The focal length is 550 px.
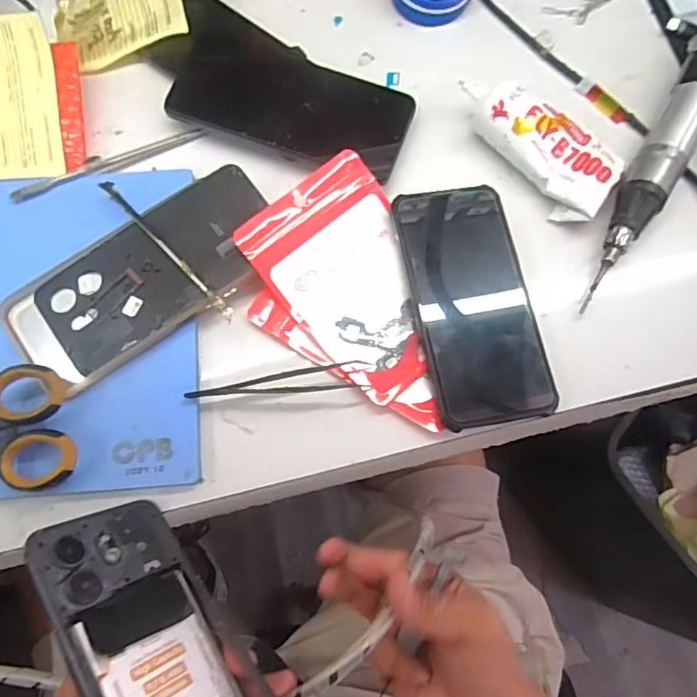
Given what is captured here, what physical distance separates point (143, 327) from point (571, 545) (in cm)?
94.0

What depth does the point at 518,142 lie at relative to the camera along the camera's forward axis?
392 mm

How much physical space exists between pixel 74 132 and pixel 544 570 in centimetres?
104.4

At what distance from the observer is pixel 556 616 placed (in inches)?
40.44

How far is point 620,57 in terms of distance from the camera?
45.1 cm

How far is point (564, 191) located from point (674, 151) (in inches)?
2.96

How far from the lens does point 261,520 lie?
3.337 feet

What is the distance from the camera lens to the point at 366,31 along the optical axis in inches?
17.81

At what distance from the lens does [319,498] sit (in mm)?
1044

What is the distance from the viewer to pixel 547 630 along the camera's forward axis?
0.527m

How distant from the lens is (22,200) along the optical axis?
0.383 meters

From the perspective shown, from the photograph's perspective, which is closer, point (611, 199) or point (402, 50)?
point (611, 199)

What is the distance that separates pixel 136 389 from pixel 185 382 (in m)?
0.031

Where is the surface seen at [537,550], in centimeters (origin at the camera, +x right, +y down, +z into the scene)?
(36.7, 39.7, 105.1)

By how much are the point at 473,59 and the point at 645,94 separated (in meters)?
0.132

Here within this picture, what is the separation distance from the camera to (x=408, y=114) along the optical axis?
15.99 inches

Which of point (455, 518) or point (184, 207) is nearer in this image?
point (184, 207)

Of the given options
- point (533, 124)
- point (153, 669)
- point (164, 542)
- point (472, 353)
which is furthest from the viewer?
point (533, 124)

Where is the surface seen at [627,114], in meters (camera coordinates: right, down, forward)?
(0.206, -0.171, 0.429)

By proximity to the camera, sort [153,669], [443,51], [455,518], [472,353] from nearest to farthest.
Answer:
[153,669] < [472,353] < [443,51] < [455,518]

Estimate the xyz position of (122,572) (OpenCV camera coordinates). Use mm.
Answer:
(-122, 121, 283)

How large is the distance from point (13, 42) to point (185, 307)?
0.733 ft

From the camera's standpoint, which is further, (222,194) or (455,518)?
(455,518)
